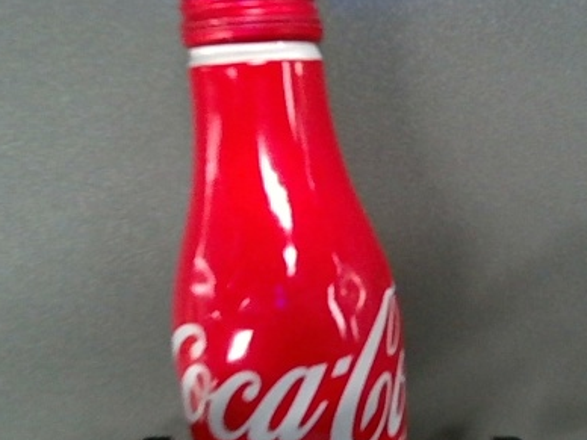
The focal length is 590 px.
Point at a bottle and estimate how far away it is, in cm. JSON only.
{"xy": [286, 340], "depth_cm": 10.9}
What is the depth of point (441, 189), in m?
0.15
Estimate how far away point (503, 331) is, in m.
0.16
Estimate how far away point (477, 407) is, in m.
0.17
